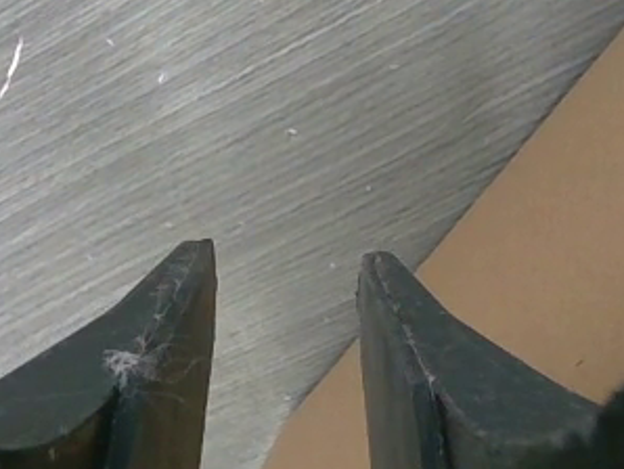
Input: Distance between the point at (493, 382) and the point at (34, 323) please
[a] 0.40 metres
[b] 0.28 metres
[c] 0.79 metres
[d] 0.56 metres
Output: [b]
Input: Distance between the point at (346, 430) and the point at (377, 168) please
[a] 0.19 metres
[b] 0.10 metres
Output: [b]
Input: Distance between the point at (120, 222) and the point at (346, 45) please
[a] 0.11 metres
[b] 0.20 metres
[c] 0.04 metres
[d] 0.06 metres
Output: [a]
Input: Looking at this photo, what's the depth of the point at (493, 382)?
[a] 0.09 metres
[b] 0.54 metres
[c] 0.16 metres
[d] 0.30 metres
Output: [a]
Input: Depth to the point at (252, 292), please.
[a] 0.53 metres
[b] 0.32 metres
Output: [b]
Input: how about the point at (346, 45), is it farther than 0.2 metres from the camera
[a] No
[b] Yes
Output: [b]
